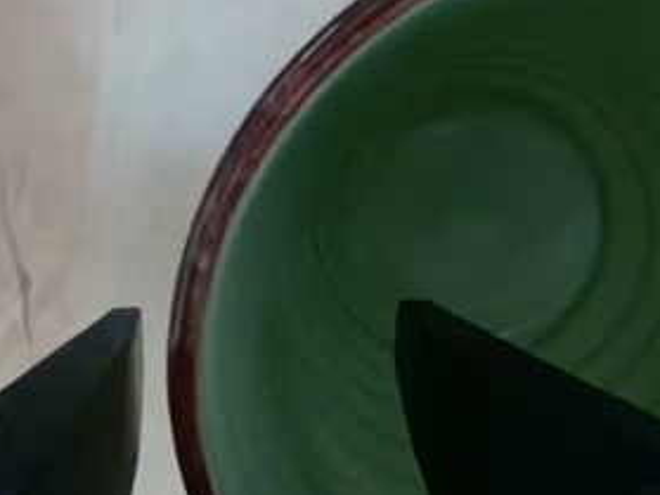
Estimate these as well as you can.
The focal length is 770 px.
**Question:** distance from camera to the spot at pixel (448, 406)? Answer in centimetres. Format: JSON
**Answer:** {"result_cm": 9.4}

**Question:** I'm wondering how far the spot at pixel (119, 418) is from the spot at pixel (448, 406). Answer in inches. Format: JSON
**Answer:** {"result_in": 1.5}

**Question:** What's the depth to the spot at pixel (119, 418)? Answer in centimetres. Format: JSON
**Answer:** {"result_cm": 8.5}

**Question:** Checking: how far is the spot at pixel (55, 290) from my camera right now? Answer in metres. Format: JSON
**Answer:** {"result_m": 0.176}

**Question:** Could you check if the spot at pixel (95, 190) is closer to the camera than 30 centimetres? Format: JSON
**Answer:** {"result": true}

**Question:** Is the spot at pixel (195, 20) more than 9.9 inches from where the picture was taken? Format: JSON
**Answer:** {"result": false}

